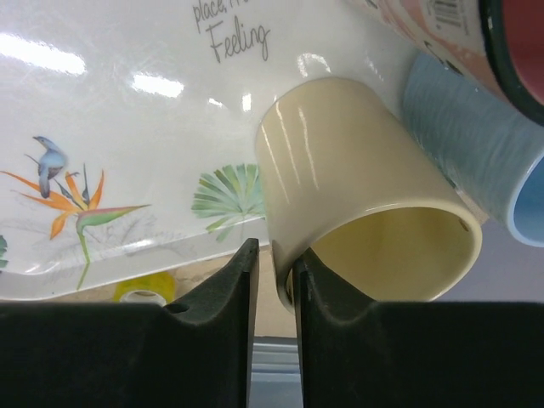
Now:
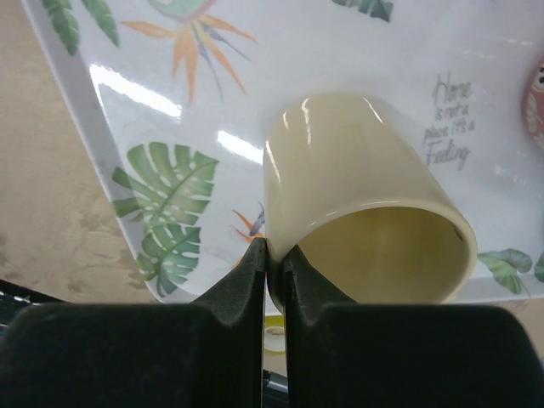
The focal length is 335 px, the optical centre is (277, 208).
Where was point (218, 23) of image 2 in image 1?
out of view
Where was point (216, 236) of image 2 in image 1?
[4, 206]
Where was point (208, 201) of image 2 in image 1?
out of view
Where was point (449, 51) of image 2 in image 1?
out of view
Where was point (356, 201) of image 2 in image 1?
moved
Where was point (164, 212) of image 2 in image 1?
out of view
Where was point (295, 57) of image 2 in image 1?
out of view
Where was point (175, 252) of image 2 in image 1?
out of view
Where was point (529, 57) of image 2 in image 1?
out of view
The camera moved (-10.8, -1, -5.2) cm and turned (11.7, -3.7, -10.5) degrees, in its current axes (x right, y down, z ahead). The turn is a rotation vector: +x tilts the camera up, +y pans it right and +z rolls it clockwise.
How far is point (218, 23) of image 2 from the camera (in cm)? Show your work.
In image 1: out of view, so can't triangulate
Depth: about 18.8 cm
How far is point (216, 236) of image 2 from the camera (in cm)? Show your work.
In image 1: (4, 206)
Lens distortion: small
Without the rotation = (4, 206) rotated by (-11.7, 3.7, 10.5) degrees = (36, 227)
Disparity in x = 36 - 216 = -180 px
Pixels from centre = 36 - 277 = -241 px
Depth = (focal length * move right - pixels from centre * move ahead) / disparity = (335 * (-10.8) - (-241) * (-5.2)) / (-180) = (-3618 - 1253.2) / (-180) = -4871.2 / (-180) = 27.1 cm
